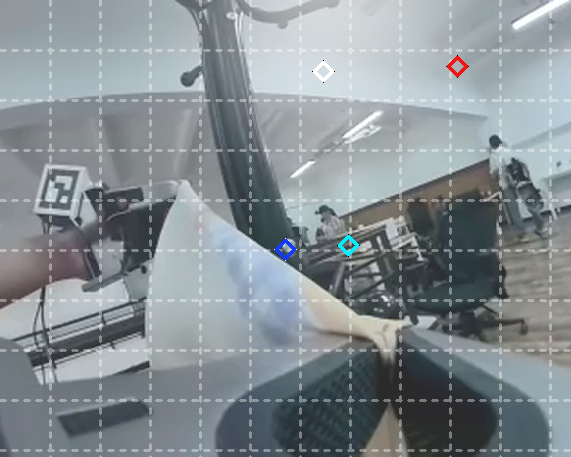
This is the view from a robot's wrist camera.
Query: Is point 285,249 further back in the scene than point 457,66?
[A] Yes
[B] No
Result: [B]
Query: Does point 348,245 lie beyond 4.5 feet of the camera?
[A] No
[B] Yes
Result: [B]
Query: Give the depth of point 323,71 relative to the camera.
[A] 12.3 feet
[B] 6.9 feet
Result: [B]
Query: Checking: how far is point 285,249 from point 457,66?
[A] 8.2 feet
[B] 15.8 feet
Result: [B]
